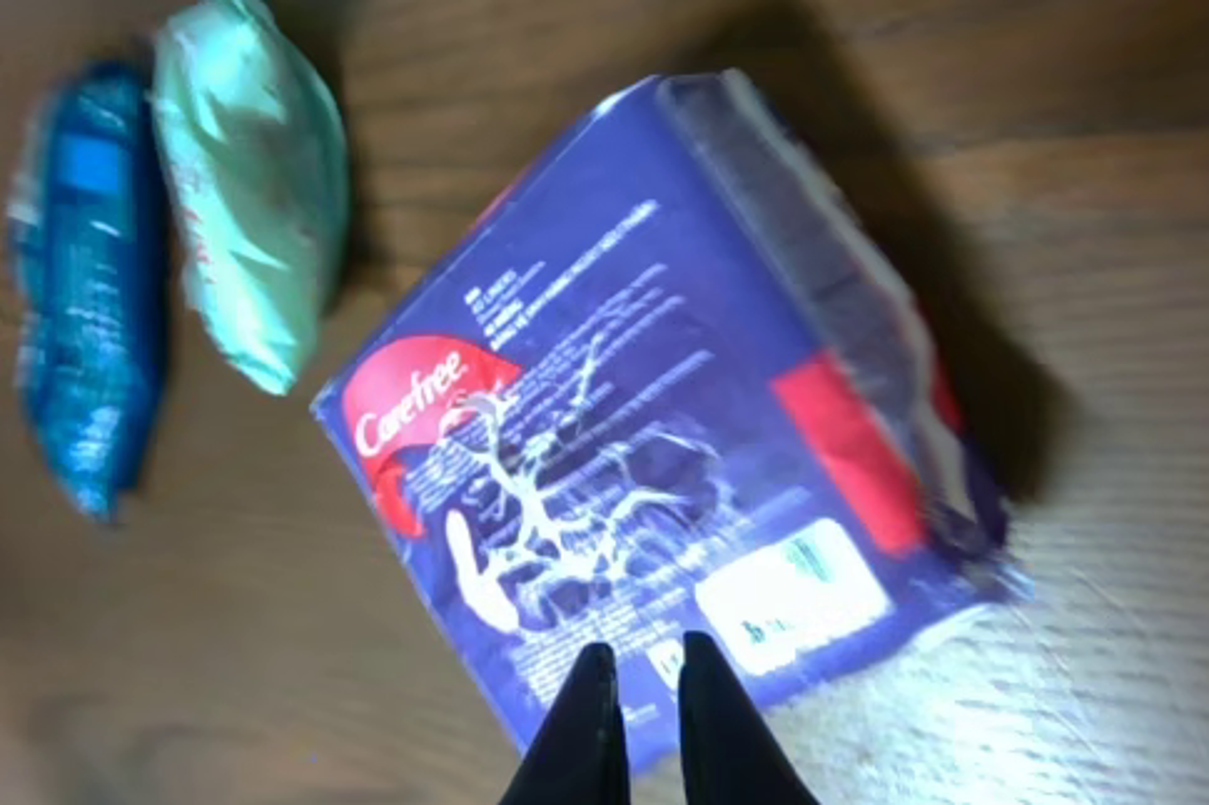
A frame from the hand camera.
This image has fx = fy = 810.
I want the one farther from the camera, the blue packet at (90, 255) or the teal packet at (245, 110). The blue packet
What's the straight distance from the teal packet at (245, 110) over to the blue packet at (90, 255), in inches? 4.4 inches
